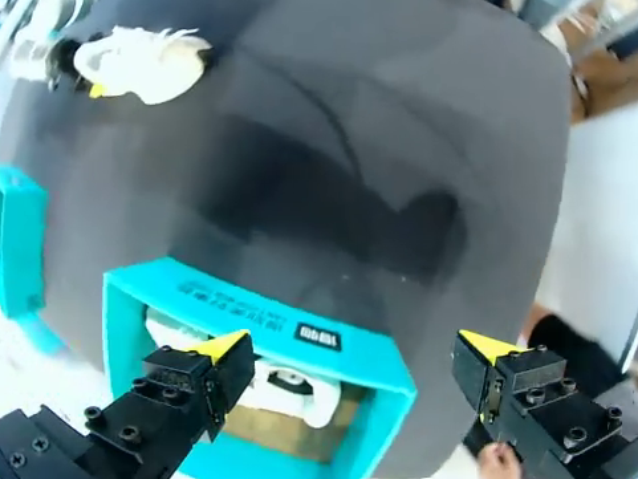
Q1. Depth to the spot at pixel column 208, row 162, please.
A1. approx. 0.381 m

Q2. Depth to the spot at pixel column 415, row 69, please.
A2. approx. 0.352 m

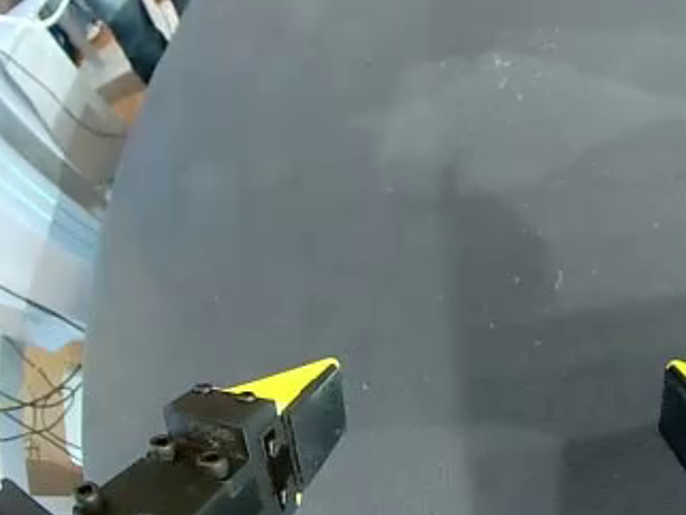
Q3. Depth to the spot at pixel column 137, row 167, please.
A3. approx. 0.372 m

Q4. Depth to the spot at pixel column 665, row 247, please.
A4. approx. 0.216 m

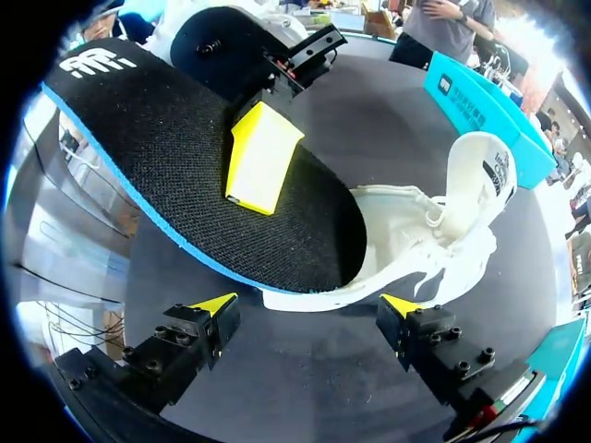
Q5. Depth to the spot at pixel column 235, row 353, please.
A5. approx. 0.172 m

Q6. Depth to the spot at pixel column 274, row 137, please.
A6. approx. 0.069 m

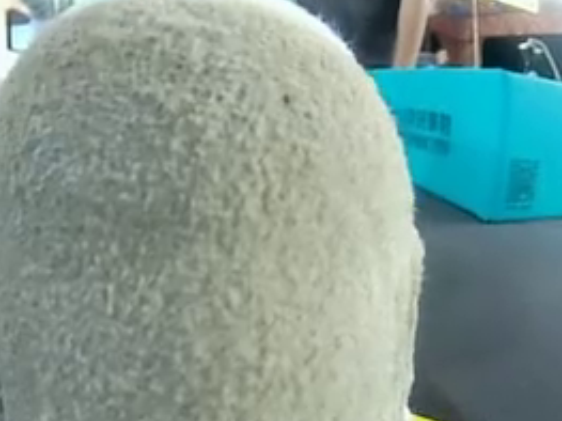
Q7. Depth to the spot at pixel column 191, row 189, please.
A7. approx. 0.049 m

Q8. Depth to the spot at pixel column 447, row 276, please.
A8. approx. 0.281 m

